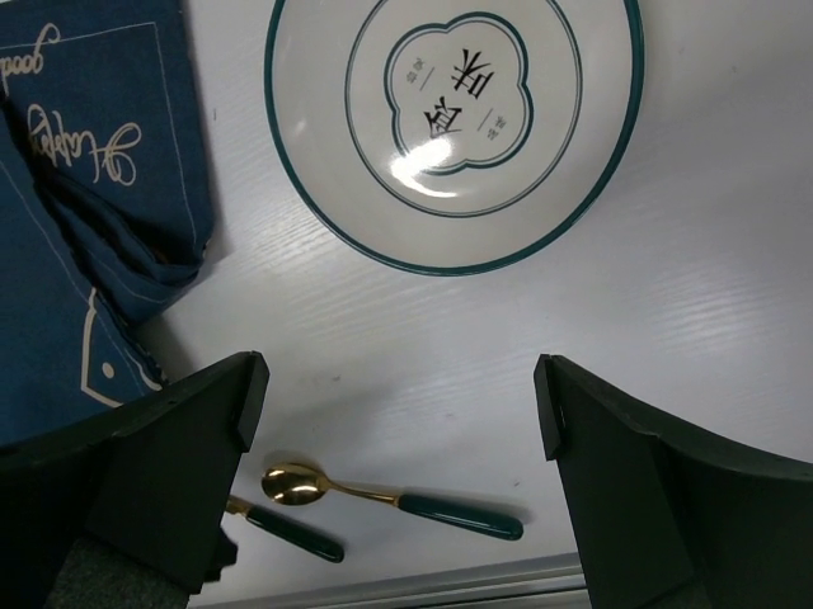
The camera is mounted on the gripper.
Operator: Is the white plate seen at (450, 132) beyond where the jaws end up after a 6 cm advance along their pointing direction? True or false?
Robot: True
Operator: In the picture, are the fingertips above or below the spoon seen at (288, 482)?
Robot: Above
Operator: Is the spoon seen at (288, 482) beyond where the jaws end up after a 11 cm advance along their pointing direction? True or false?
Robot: False
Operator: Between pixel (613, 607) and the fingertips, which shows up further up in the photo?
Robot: The fingertips
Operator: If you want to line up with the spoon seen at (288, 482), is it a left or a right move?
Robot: Left
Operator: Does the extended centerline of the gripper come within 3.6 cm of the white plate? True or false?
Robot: True
